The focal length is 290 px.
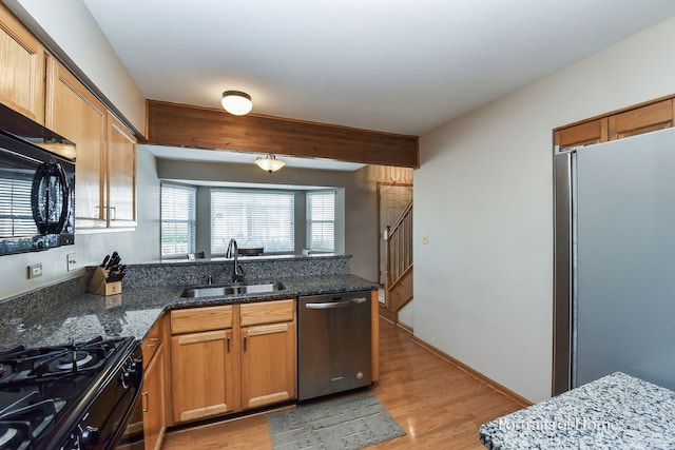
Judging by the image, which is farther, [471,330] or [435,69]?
[471,330]

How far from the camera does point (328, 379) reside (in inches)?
92.0

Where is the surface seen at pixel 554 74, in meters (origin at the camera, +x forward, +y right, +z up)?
(2.08, 1.55, 1.08)

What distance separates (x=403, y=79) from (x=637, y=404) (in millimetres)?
2093

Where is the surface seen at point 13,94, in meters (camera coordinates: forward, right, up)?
(0.98, -1.09, 0.44)

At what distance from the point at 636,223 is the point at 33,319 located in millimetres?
2763

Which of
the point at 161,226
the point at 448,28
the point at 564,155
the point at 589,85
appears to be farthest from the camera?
the point at 161,226

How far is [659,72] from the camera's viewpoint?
1579 millimetres

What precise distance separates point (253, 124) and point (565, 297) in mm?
2652

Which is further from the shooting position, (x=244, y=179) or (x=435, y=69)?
(x=244, y=179)

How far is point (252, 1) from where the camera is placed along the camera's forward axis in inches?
55.6

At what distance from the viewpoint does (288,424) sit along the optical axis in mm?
2078

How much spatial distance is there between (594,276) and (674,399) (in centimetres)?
47

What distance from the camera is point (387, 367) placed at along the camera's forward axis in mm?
2895

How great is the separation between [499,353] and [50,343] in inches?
116

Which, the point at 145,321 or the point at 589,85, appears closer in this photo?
the point at 145,321

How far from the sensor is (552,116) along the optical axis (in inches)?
82.6

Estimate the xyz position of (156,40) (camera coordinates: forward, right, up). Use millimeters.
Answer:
(1697, -1057, 1079)

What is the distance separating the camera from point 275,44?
5.73 feet

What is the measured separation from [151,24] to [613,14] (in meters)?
2.42

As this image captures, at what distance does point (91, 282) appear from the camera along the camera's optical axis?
81.0 inches

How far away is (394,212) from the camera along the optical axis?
244 inches

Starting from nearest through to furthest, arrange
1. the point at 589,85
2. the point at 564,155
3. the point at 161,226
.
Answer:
the point at 564,155
the point at 589,85
the point at 161,226
